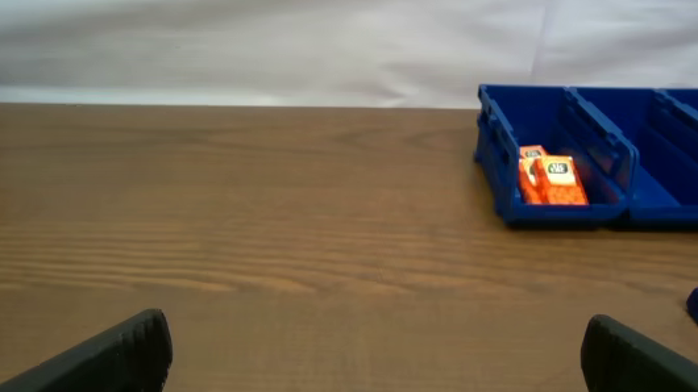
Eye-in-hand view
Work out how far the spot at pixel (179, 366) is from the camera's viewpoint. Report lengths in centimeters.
27.7 cm

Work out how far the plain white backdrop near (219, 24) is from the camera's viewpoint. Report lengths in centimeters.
53.7 cm

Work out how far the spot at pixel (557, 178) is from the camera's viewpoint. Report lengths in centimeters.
37.6 cm

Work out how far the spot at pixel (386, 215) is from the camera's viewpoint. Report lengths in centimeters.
40.1 cm

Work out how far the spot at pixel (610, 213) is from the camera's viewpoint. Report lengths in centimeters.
34.9 cm

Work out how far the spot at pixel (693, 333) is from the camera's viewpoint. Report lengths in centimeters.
28.2 cm

